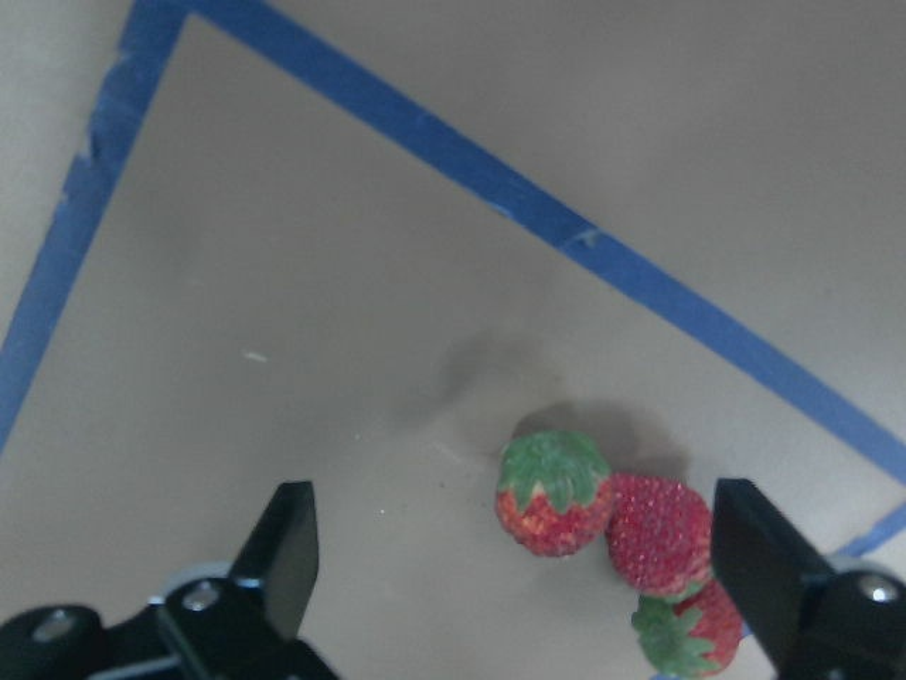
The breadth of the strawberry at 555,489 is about 0.030 m.
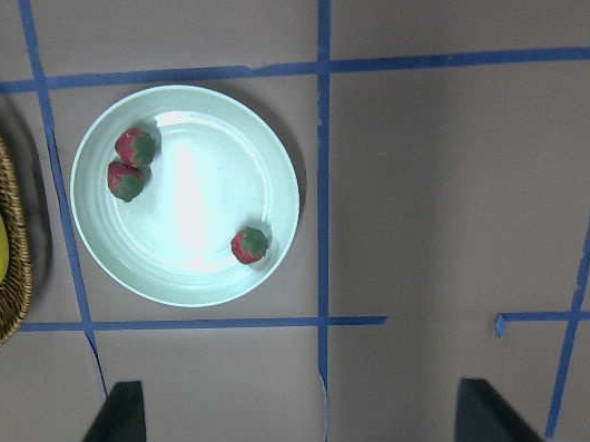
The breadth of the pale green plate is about 0.196 m.
